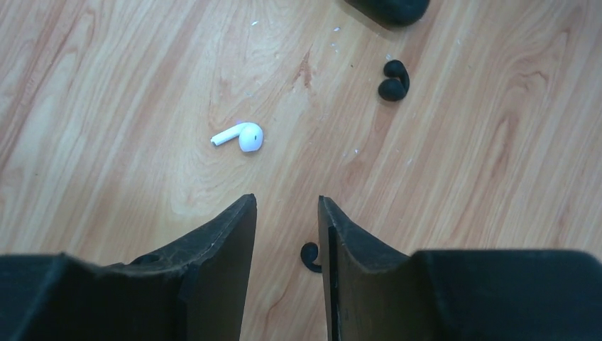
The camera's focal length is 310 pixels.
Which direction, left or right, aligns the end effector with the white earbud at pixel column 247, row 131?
left

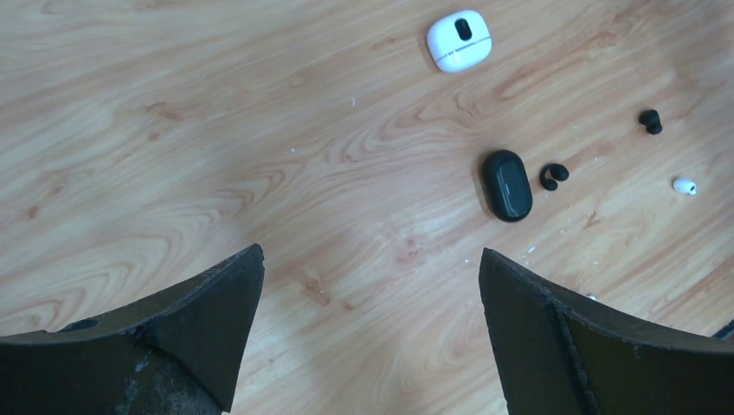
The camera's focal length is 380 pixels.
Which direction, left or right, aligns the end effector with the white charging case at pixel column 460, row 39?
right

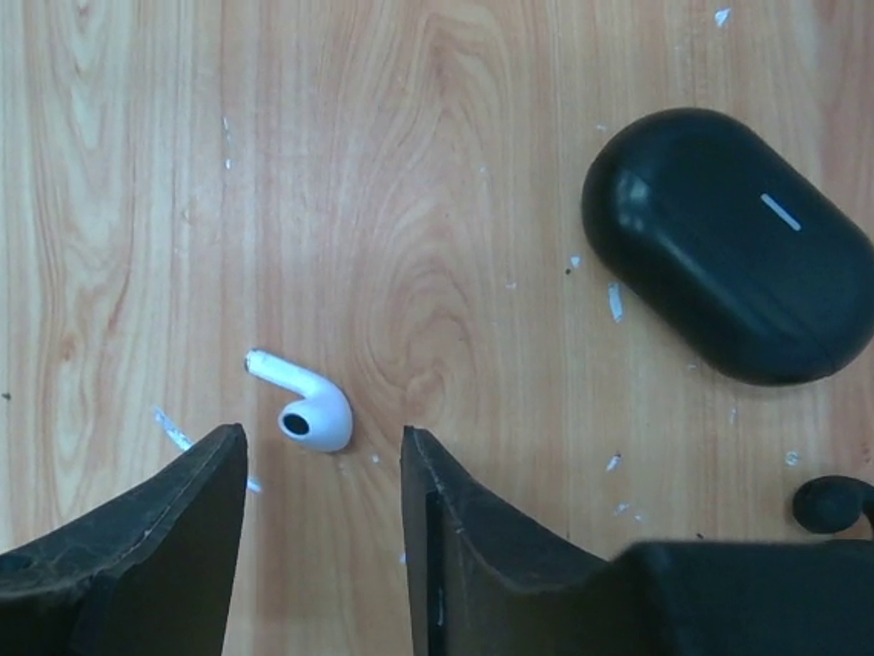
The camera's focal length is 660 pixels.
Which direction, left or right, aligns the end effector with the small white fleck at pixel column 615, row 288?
right

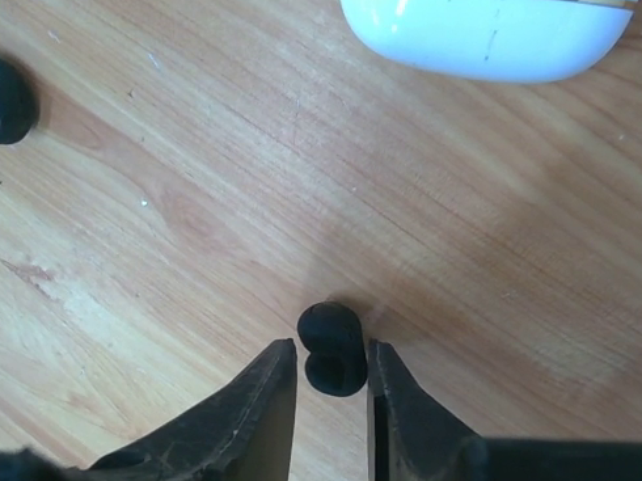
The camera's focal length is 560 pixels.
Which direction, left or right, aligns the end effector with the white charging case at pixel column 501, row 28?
right

